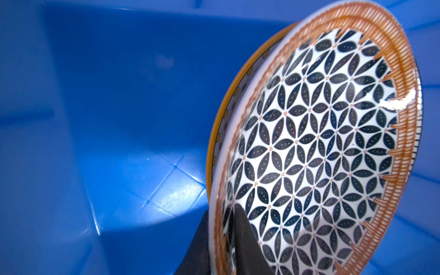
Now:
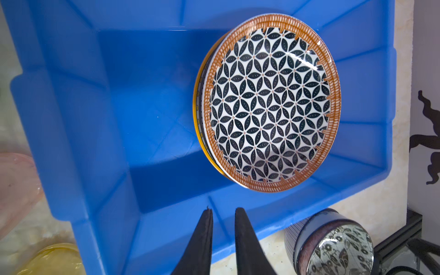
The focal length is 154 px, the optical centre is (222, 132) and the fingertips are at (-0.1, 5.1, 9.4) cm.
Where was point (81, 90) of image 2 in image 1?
out of view
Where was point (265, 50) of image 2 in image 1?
[323, 69]
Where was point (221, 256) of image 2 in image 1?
out of view
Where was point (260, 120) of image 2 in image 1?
[294, 183]
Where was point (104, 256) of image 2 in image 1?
out of view
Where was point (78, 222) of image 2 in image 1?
out of view
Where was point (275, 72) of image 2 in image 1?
[326, 105]
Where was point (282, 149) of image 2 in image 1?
[316, 223]
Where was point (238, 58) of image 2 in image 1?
[283, 80]
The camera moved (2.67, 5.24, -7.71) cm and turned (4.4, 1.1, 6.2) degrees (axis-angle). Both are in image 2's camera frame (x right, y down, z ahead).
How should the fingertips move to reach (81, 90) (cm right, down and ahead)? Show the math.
Same point in image 1: out of view, so can't triangulate
Depth by eye ≈ 12.1 cm
Right of the camera ≈ -11.1 cm
Down from the camera ≈ -3.1 cm
From the fingertips = (right, down, depth) - fingertips = (-11.1, -3.1, 12.1) - (-0.1, 5.1, 9.4) = (-11.0, -8.2, 2.7) cm
Would closing now pinch that exact spot? no
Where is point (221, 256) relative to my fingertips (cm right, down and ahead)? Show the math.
Same point in image 1: out of view, so can't triangulate
Depth by eye ≈ 14.5 cm
Right of the camera ≈ -0.1 cm
Down from the camera ≈ 10.9 cm
From the fingertips = (right, down, depth) - fingertips = (-0.1, 10.9, 14.5) - (-0.1, 5.1, 9.4) = (0.0, 5.8, 5.1) cm
Would closing now pinch that exact spot? no
